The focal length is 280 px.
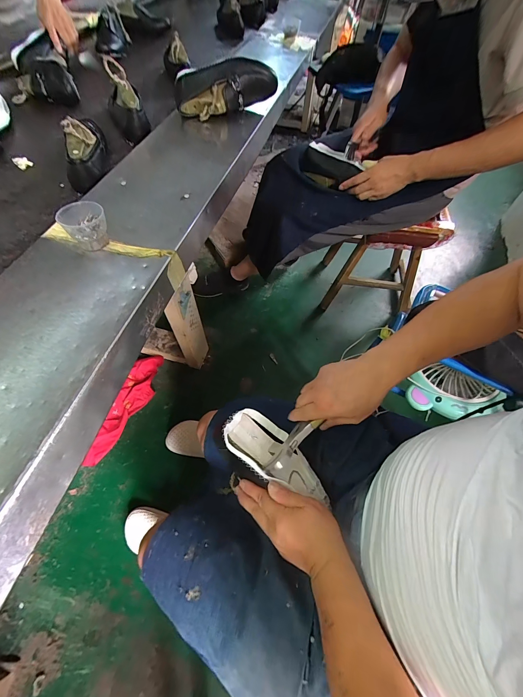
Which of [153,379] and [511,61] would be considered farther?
[153,379]

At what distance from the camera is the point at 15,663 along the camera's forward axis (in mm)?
701

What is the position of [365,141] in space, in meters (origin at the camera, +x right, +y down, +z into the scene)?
(0.291, -0.581, 0.794)

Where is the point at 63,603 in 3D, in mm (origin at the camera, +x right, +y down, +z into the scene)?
(-531, 686, 761)

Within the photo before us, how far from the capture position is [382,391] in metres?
0.358

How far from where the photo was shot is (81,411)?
12.78 inches

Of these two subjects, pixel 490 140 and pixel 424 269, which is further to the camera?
pixel 424 269

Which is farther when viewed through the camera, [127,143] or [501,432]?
[127,143]

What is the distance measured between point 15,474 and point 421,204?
1038 mm

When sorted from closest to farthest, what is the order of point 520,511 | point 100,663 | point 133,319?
1. point 520,511
2. point 133,319
3. point 100,663

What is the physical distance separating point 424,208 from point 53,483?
104.3cm

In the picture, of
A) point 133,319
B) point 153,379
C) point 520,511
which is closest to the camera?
point 520,511

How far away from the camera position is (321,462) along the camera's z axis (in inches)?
16.92

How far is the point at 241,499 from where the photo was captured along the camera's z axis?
40.9 centimetres

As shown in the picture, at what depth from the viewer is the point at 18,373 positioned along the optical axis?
0.342 meters

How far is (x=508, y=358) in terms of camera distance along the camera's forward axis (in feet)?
1.837

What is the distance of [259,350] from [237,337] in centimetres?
10.7

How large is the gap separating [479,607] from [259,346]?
3.253ft

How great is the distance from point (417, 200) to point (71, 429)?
956mm

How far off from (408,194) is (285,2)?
1360 mm

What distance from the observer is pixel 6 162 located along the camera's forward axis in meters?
0.646

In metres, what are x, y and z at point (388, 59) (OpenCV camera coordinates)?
(0.364, -0.828, 0.811)

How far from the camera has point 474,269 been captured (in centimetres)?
151.9
